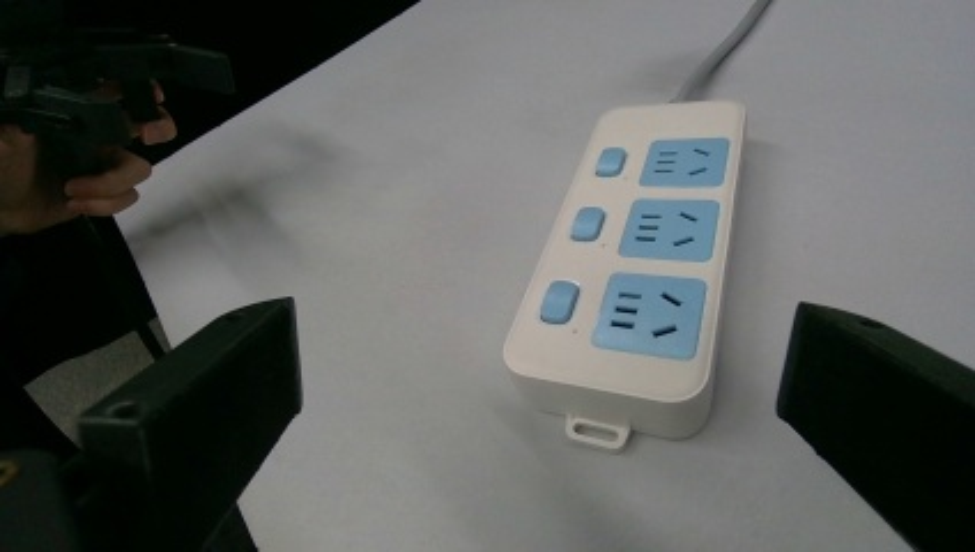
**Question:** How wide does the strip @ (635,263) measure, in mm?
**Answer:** about 70 mm

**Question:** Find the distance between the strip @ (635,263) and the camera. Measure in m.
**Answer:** about 0.189 m

